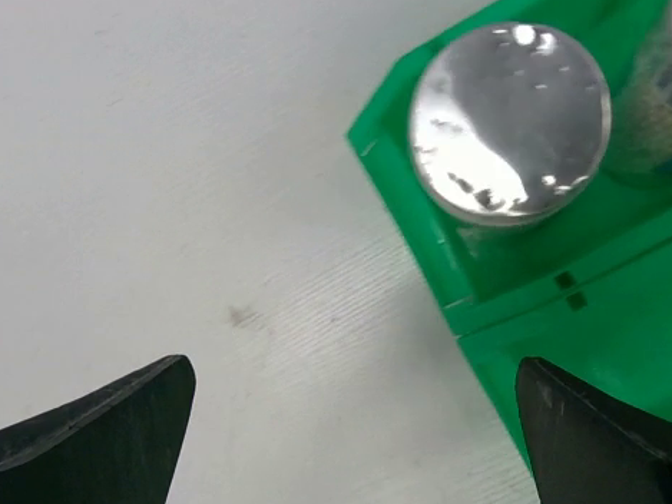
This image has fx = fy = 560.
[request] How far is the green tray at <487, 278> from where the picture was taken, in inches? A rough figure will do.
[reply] roughly 12 in
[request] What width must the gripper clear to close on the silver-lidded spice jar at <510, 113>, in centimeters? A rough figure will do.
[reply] roughly 6 cm
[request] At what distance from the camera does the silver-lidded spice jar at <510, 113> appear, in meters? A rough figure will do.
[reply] roughly 0.16 m
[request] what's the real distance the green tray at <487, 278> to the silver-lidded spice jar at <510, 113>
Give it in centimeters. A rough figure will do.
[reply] roughly 15 cm
